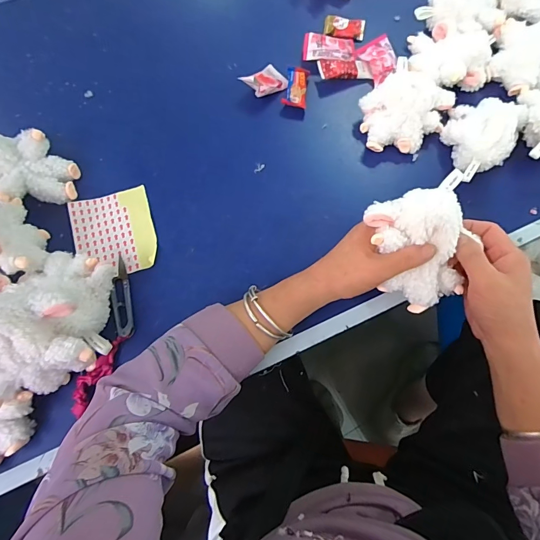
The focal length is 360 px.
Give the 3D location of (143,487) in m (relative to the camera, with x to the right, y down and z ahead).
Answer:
(-0.095, 0.164, 0.270)

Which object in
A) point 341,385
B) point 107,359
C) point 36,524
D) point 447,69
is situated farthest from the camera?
point 341,385

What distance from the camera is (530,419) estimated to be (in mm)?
336

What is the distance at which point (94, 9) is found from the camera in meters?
0.615

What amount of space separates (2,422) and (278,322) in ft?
0.957

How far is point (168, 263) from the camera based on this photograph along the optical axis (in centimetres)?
44.6

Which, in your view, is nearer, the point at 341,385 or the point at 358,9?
the point at 358,9

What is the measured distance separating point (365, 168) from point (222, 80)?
258mm

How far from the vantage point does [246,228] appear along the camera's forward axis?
46.5 centimetres

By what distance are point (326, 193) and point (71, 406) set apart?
39.6 cm

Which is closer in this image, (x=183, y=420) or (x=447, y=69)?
(x=183, y=420)

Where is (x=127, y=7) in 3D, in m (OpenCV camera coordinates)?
(-0.249, -0.457, 0.625)

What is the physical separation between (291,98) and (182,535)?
856mm

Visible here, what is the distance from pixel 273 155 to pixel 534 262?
660 millimetres

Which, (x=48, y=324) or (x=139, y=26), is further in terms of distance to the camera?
(x=139, y=26)

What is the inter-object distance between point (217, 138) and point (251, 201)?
0.111 m

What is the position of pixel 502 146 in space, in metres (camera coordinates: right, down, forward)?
(0.282, -0.150, 0.435)

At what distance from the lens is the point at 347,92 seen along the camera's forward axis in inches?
21.19

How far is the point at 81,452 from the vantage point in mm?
277

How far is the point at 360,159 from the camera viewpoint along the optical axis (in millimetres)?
501

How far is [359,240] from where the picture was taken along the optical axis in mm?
374

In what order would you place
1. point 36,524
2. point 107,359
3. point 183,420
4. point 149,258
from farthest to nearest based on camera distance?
point 149,258 → point 107,359 → point 183,420 → point 36,524

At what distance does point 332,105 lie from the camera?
532 millimetres
